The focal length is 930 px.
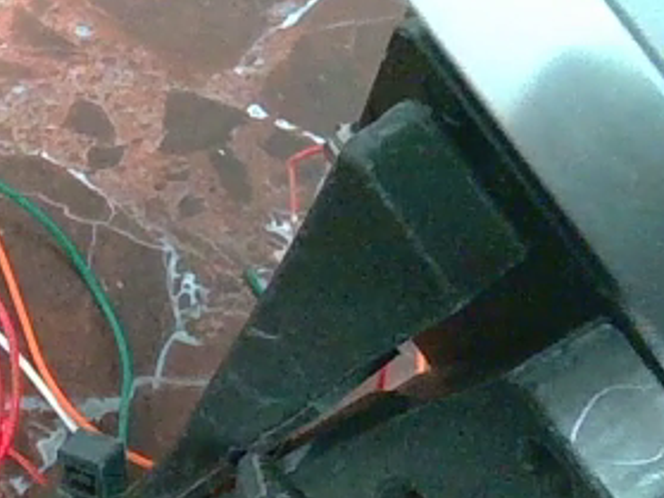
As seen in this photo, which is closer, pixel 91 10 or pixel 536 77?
pixel 536 77

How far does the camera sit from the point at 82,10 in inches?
11.25

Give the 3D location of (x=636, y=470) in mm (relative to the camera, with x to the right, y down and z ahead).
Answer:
(31, 23, 100)

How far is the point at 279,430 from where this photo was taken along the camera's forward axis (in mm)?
143

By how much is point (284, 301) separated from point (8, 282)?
11.8 cm

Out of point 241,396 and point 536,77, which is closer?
point 536,77

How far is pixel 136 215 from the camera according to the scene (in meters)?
0.251

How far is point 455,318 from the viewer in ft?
0.427

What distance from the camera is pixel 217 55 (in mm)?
297

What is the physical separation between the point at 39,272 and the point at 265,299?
0.115 metres

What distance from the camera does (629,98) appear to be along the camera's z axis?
5.7cm

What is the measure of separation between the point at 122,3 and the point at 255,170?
71mm

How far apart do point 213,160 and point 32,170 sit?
0.053 metres

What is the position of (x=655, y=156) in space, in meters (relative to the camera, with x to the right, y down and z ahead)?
(0.018, -0.005, 0.057)

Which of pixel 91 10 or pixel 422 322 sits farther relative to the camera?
pixel 91 10

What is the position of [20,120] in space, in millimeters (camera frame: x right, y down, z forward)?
(-87, -36, 254)

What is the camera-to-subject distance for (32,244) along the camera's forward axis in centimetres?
23.3

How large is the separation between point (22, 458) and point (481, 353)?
0.120 meters

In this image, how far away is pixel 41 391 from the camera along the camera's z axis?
0.209 m

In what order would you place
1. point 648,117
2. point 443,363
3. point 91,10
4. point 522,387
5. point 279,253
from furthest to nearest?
point 91,10 > point 279,253 > point 443,363 > point 522,387 > point 648,117

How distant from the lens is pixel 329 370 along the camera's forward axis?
13.1 centimetres

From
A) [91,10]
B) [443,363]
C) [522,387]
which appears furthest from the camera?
[91,10]
